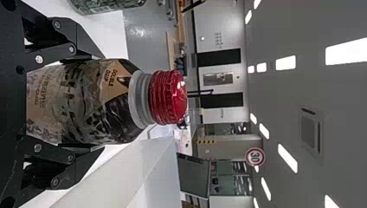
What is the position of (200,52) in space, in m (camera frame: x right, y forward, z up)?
(0.638, 7.258, 1.960)

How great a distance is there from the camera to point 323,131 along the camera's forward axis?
9.716 ft

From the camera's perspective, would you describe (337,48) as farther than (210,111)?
No

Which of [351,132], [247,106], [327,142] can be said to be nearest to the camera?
[351,132]

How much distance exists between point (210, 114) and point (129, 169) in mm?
7419

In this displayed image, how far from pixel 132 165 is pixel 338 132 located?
3296mm

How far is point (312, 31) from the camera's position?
3045 mm

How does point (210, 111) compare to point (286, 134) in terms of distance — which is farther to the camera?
point (210, 111)

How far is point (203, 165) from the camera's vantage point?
1.051 metres

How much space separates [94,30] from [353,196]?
347.3cm

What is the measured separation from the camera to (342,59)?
8.065ft

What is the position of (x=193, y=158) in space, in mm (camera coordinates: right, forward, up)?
(57, 1113, -328)

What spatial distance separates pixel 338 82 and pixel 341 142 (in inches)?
33.42

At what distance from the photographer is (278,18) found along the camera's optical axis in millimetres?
4241

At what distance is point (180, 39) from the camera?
181.08 inches

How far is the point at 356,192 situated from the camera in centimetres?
239.5

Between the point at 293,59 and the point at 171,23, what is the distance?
8.894 ft

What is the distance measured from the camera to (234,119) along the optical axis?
7.384 metres

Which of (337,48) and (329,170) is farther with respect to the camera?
(329,170)

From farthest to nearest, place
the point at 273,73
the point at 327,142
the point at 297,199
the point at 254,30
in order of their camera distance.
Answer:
the point at 254,30, the point at 273,73, the point at 297,199, the point at 327,142

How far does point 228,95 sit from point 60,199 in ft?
24.084

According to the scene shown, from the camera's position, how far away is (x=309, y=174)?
347.0 cm

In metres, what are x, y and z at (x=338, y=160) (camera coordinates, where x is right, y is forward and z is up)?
(2.228, 2.669, -0.831)
